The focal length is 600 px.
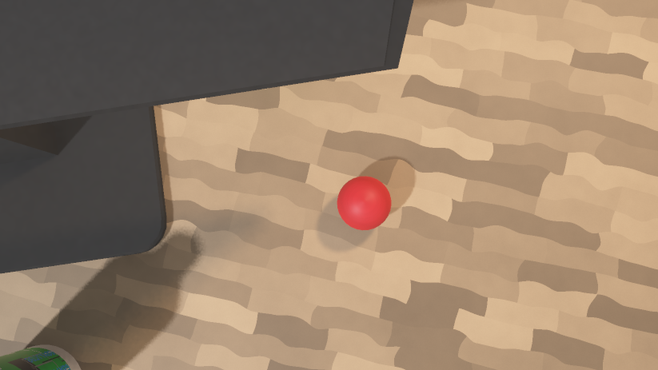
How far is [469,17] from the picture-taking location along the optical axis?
0.508 m

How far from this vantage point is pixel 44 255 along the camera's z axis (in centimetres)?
49.4

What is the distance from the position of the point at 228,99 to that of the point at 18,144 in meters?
0.164

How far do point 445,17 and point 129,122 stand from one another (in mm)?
280

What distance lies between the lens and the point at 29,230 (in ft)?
1.629

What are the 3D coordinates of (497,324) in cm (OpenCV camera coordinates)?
(13.5, 11.2, 48.1)

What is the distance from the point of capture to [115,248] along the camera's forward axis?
1.613ft

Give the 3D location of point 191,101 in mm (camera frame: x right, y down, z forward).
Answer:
(-117, -71, 511)

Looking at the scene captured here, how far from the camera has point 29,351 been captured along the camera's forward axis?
46.6 centimetres

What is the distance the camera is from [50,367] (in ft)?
1.496

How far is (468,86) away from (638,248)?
0.188 m

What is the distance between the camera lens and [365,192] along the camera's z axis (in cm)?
45.5

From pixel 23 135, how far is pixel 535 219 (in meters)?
0.404

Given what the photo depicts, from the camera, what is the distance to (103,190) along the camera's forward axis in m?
0.497

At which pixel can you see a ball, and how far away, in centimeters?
(364, 203), 45.3 centimeters
